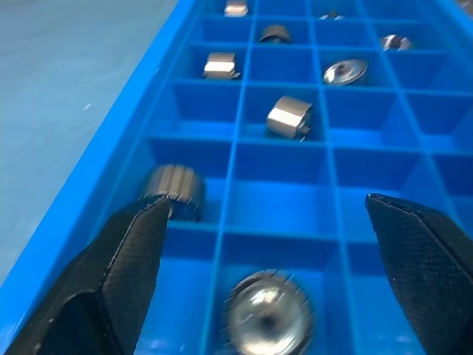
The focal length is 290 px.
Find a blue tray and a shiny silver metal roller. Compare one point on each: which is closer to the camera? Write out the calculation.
Blue tray: at (284, 208), depth ~ 16.8 cm
Shiny silver metal roller: at (176, 183), depth ~ 14.5 cm
Depths: 14.5 < 16.8
Closer: shiny silver metal roller
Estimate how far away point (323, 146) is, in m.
0.159
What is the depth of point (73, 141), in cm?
22.3
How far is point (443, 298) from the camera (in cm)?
6.5
